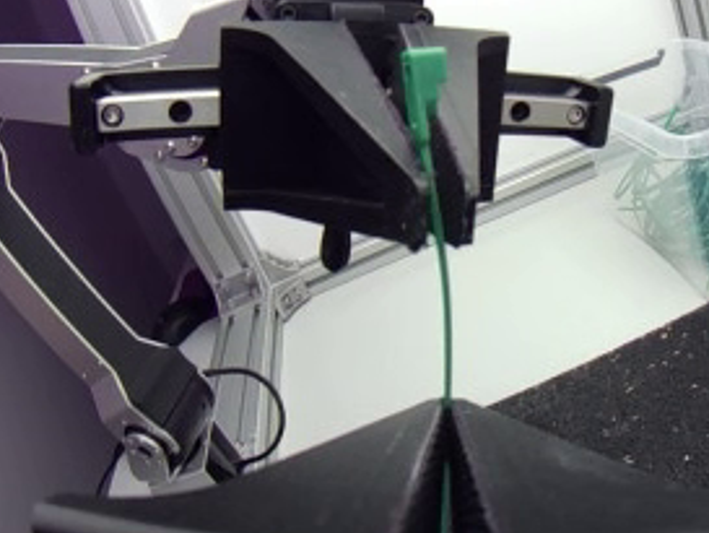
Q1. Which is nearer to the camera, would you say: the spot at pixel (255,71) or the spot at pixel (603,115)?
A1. the spot at pixel (255,71)

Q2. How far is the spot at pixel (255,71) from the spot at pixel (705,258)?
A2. 44.5 centimetres

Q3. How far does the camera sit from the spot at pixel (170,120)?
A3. 15.6 centimetres

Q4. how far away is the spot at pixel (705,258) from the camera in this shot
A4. 44.3 centimetres

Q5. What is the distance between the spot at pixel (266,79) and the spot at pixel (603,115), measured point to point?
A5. 10.7 centimetres

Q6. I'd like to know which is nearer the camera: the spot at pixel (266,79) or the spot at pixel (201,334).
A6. the spot at pixel (266,79)

